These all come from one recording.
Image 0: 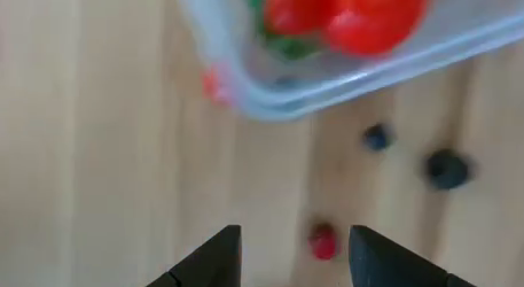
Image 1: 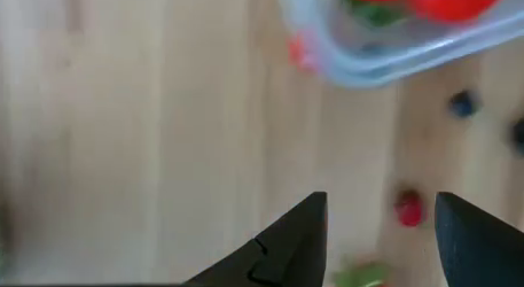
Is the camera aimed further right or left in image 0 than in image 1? right
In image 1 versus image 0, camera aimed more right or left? left
